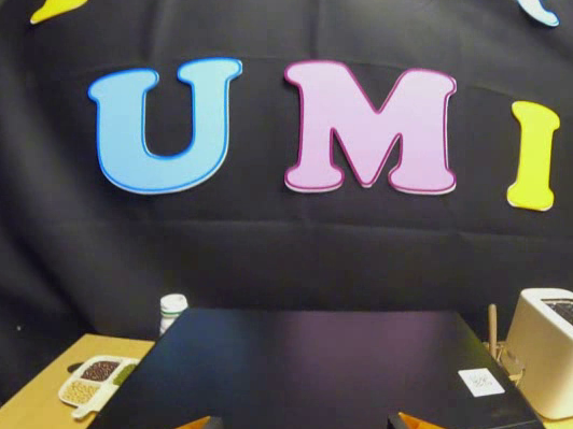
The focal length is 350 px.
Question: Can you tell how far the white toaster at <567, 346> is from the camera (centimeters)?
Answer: Approximately 32 centimeters

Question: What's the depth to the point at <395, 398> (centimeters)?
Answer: Approximately 21 centimeters

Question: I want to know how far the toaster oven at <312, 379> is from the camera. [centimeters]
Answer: Approximately 24 centimeters

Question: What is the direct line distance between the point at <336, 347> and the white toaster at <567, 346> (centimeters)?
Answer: Approximately 32 centimeters

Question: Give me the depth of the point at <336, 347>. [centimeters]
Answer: Approximately 29 centimeters

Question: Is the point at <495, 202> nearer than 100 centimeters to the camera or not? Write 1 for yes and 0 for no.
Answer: 1

